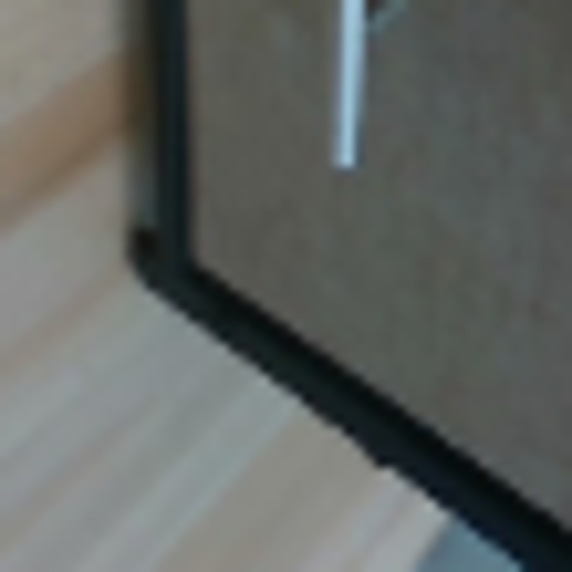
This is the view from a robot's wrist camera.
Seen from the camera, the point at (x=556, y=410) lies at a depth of 0.448m.
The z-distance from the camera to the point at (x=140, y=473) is 0.624m.
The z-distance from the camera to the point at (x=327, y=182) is 0.488m.
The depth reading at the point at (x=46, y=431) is 0.562m.
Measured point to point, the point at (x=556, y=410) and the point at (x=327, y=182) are 0.109m apart.
